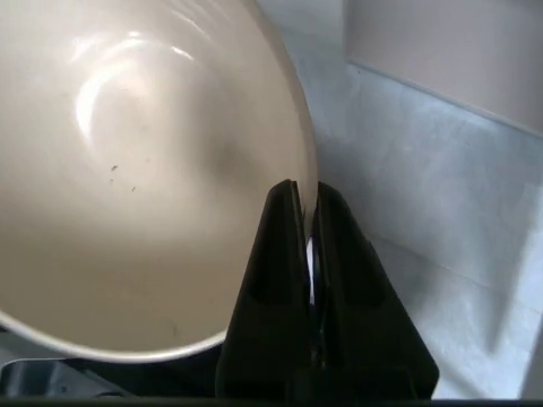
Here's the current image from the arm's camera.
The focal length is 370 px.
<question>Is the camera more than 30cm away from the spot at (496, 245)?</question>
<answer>Yep.</answer>
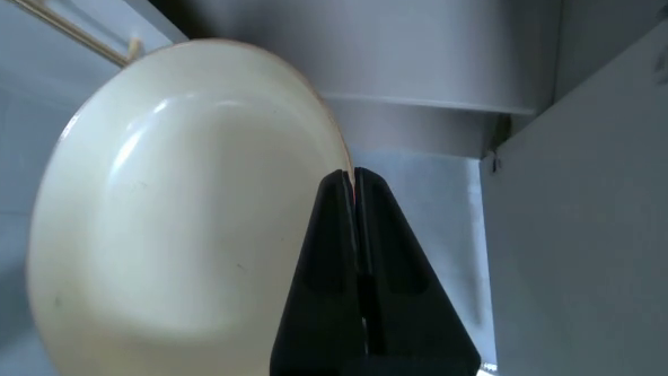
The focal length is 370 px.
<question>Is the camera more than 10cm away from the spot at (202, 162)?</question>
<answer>Yep.</answer>
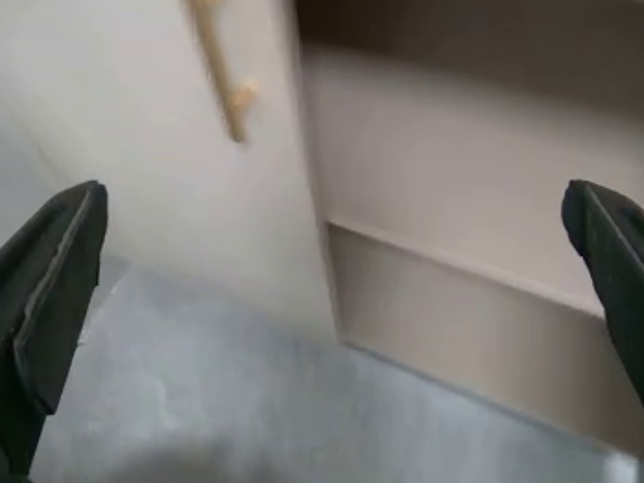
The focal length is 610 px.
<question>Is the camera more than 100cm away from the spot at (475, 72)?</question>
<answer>Nope.</answer>
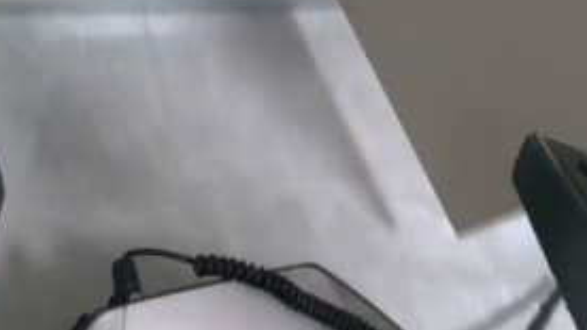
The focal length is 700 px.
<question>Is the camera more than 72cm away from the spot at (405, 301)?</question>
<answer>Yep.</answer>
